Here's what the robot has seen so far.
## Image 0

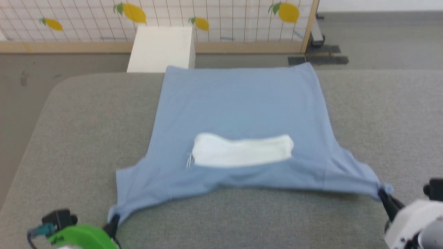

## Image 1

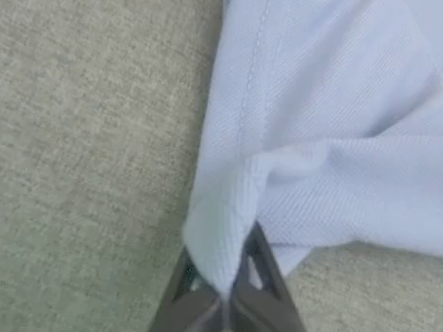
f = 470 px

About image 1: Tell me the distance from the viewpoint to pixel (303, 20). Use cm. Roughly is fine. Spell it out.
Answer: sixteen centimetres
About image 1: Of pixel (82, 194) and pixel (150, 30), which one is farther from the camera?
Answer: pixel (150, 30)
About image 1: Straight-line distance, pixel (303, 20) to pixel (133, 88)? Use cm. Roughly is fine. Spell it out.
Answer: six centimetres
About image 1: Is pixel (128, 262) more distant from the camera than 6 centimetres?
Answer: yes
